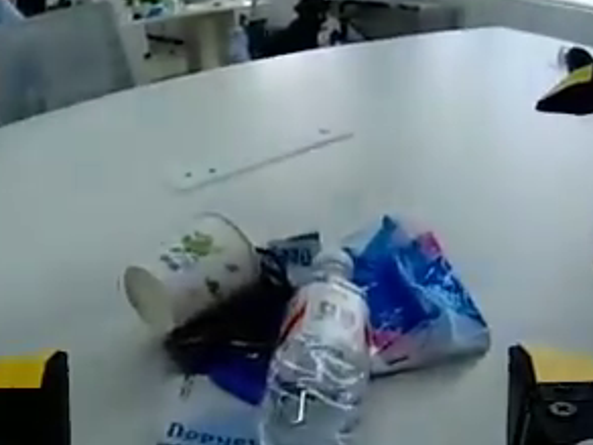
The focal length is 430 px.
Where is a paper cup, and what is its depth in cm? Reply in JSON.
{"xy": [187, 273], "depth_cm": 27.3}
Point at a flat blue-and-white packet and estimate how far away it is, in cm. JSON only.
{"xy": [220, 431], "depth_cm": 22.6}
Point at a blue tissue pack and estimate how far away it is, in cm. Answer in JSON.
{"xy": [411, 297], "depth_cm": 28.5}
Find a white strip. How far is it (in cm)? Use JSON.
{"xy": [265, 153], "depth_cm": 61.4}
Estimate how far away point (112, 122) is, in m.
0.805
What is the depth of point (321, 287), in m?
0.269
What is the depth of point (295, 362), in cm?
21.8
